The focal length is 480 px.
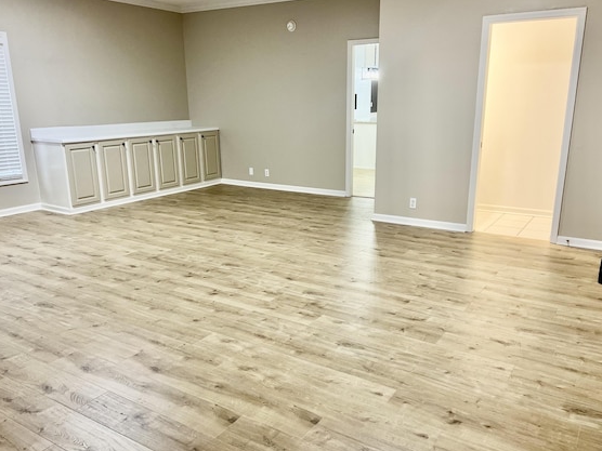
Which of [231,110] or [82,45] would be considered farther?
[231,110]

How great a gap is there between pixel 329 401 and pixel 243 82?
20.9 feet

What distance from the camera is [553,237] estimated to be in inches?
188

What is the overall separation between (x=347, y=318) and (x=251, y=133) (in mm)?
5216

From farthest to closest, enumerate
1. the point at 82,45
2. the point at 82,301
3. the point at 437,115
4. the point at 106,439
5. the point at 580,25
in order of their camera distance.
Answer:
the point at 82,45, the point at 437,115, the point at 580,25, the point at 82,301, the point at 106,439

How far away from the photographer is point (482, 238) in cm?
500

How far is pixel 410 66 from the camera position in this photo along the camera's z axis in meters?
5.17

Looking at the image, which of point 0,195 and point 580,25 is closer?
point 580,25

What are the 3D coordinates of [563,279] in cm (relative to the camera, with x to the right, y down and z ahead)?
(214, 44, 384)

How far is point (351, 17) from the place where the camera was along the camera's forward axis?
652 cm

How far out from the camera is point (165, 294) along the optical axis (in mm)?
3631

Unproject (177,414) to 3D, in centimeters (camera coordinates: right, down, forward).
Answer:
(-58, 89, 222)

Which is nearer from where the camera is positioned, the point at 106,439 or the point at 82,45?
the point at 106,439

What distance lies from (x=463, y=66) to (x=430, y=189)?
1.33m

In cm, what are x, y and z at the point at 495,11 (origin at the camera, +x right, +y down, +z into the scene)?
(189, -208, 462)

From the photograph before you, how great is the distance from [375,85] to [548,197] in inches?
199

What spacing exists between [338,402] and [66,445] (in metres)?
1.21

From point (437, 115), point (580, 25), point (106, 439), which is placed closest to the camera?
point (106, 439)

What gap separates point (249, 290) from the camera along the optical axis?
145 inches

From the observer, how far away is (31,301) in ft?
11.6

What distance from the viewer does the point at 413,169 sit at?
540 centimetres

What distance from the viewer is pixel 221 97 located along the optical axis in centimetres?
800

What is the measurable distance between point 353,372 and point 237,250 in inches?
93.7
